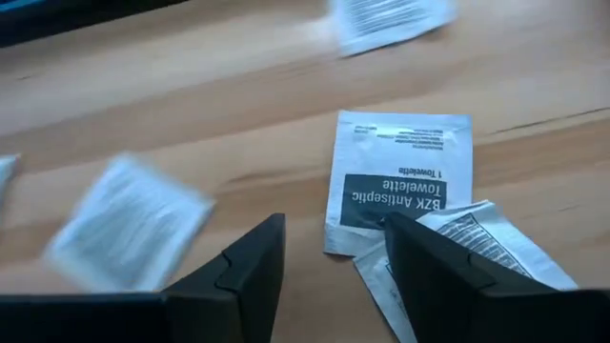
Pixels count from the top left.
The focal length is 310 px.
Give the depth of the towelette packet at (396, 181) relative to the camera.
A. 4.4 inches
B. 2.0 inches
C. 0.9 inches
A. 4.4 inches
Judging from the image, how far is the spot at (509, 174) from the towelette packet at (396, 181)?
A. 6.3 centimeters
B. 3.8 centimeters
B. 3.8 centimeters
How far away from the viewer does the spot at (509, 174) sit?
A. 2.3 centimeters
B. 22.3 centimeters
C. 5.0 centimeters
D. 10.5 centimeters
D. 10.5 centimeters
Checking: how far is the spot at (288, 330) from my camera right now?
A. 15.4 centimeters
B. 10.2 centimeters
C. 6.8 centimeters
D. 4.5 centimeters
B. 10.2 centimeters
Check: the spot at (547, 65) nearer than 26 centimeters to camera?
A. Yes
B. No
A. Yes
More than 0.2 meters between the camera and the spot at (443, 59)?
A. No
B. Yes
A. No
